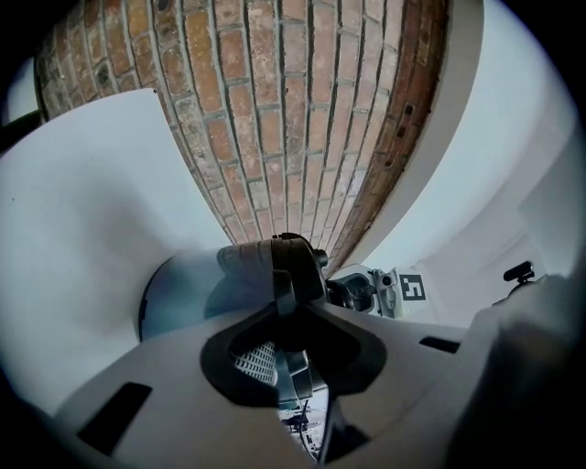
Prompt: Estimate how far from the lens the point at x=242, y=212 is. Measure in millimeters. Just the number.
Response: 464

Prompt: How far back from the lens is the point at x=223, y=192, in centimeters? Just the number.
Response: 38.7

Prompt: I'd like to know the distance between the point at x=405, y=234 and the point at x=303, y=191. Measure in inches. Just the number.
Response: 21.0

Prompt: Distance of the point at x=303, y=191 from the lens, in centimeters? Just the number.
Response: 44.8

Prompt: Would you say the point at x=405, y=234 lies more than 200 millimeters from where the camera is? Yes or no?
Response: yes

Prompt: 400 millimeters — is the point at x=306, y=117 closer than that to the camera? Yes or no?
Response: yes

